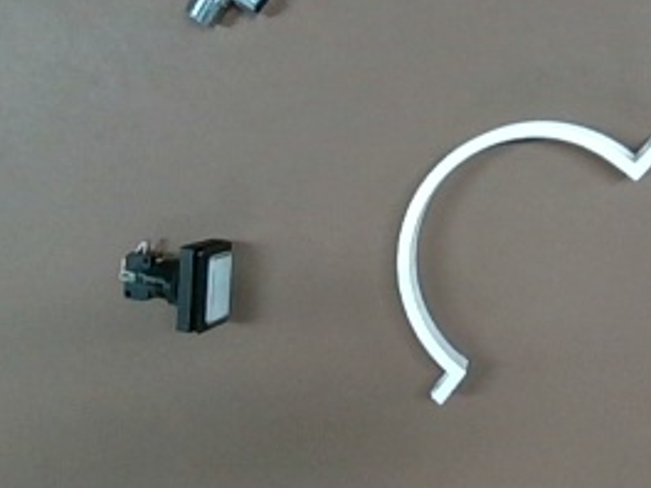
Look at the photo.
Q1. Quick one: depth of the white curved strip near (410, 252) (mm)? Number only.
A1. 548

Q2. Estimate how far from the lens the spot at pixel (528, 149) is. Use mm. Number only.
A2. 536

Q3. Tell me the distance from the viewpoint to the spot at pixel (139, 333). Use mm. Number only.
A3. 612

Q4. does the spot at pixel (247, 272) exceed 300 mm in distance from the camera
Write 1 for yes and 0 for no.
A4. 1

Q5. Please tell me the depth of the spot at pixel (597, 380) as seen from the camera. Use mm. Number only.
A5. 550

Q6. Please report the distance between the lens and the spot at pixel (183, 149). Use mm. Number only.
A6. 585

Q7. please estimate depth for the spot at pixel (395, 97)
Use mm. Number only.
A7. 549

Q8. How far is the spot at pixel (183, 149) to the spot at pixel (8, 35) (mm)? Number only.
A8. 124

